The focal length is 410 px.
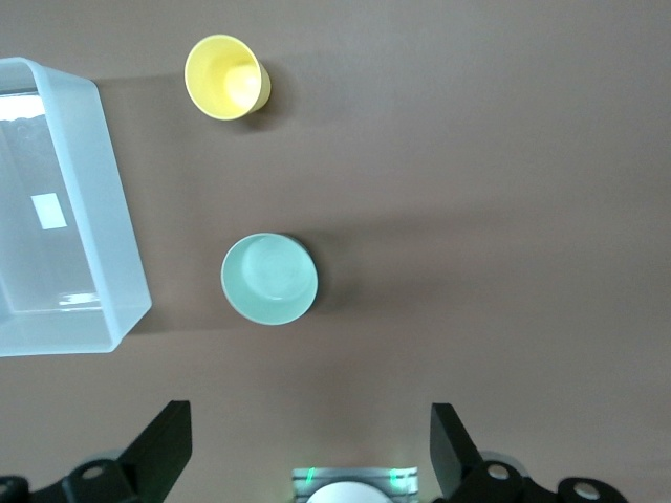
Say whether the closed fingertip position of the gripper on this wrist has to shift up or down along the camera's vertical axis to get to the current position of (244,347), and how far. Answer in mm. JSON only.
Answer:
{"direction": "down", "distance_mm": 72}

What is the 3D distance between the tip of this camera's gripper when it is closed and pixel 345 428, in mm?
509

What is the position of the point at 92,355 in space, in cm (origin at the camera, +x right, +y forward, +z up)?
(-38.0, 62.3, -15.4)

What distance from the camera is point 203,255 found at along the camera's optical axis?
0.553 meters

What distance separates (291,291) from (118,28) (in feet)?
1.238

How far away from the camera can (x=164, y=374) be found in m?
0.623

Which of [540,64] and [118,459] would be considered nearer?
[118,459]

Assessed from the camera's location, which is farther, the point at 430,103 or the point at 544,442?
the point at 544,442

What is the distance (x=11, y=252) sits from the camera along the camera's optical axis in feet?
1.857

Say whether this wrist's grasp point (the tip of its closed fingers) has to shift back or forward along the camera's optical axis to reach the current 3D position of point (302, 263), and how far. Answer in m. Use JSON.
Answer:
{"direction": "forward", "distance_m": 0.377}

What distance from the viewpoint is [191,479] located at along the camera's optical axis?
2.277ft

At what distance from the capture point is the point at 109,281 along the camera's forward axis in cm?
49.1

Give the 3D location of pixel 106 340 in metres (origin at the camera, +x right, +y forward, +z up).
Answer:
(-0.295, 0.511, -0.107)

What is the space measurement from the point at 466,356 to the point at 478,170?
10.20 inches

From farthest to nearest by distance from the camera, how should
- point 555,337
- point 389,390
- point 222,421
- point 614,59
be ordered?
point 222,421, point 389,390, point 555,337, point 614,59

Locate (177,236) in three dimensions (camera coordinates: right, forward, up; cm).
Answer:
(-21.7, 54.6, 2.7)

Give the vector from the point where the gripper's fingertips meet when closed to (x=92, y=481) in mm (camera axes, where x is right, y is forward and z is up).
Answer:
(-51, -64, 6)

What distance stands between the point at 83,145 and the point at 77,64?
0.356 ft

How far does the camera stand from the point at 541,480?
2.084 ft

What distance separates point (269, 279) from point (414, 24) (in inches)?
13.94

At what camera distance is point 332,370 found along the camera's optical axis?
0.596 metres

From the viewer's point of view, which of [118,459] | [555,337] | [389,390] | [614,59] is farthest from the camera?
[389,390]

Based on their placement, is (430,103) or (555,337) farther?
(555,337)

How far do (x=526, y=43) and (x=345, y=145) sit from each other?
0.739 feet

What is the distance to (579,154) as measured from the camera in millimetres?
471

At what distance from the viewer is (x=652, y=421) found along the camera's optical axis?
0.583 metres

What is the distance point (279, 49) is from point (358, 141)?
137 mm
